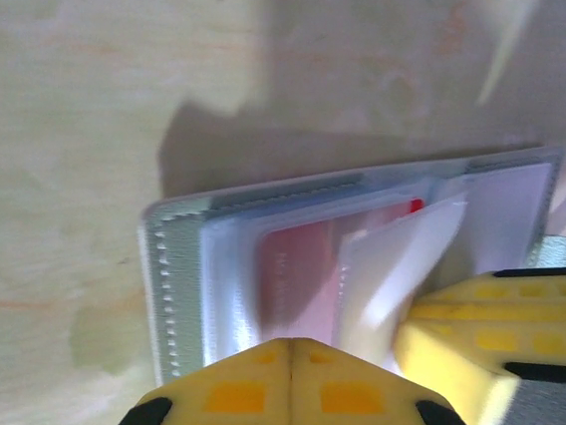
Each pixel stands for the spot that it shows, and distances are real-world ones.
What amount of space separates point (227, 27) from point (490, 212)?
4.43 inches

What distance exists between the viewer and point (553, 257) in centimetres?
17.2

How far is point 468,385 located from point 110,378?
3.44 inches

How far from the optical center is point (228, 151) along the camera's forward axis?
87 millimetres

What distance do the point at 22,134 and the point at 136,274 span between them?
0.035 m

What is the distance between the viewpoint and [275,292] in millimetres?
94

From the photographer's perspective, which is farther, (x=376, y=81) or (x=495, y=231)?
(x=495, y=231)

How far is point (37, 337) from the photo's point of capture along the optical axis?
0.080 m

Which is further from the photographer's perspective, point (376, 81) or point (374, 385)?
point (376, 81)

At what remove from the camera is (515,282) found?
0.130m

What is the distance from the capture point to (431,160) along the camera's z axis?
12.1cm

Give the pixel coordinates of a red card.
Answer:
(297, 272)

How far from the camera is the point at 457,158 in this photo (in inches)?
5.00

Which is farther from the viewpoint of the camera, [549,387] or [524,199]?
[524,199]

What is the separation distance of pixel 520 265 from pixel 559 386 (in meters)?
0.094

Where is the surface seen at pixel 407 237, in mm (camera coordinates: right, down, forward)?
(34, 7, 108)

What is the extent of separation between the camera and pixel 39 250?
7.4 cm

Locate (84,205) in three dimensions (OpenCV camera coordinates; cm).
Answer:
(-3.8, -0.1, 7.6)
